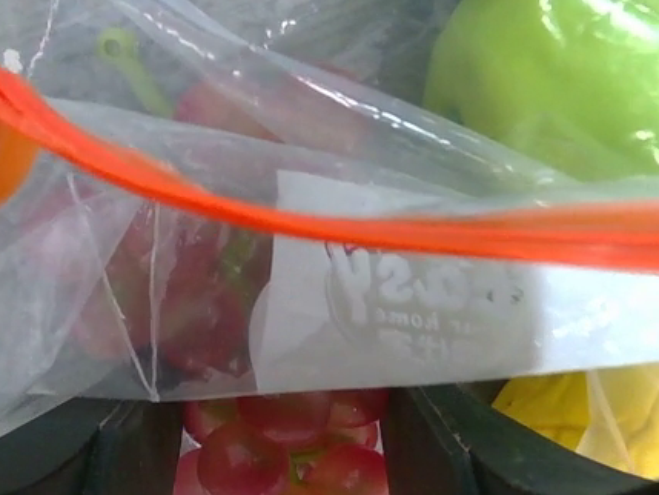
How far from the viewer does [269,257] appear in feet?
0.31

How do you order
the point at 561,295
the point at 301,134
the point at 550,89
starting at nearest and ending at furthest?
the point at 561,295 < the point at 550,89 < the point at 301,134

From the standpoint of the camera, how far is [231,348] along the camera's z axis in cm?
9.9

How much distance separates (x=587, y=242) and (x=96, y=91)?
0.320 ft

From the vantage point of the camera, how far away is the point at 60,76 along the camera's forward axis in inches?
5.13

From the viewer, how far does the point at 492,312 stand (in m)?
0.09

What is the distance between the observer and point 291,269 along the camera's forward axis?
0.304 feet

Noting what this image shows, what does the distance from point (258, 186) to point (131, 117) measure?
4.3 centimetres

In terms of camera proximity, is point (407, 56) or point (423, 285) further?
point (407, 56)

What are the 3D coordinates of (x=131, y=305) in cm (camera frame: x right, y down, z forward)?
(-3.1, 0.9, 10.3)

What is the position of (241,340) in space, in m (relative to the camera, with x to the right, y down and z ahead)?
(-0.013, 0.014, 0.098)

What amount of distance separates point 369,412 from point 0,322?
71 millimetres

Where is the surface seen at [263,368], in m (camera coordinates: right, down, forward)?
(-0.010, 0.018, 0.097)

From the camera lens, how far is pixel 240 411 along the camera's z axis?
0.387ft

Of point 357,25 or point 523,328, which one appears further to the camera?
point 357,25

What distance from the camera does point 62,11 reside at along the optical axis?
129mm

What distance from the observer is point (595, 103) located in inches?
4.51

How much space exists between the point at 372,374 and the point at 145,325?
37 mm

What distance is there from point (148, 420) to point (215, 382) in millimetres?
16

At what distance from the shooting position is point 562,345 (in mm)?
89

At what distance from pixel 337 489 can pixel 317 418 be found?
0.02 meters

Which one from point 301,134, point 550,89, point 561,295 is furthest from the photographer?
point 301,134

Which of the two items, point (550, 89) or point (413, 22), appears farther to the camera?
point (413, 22)
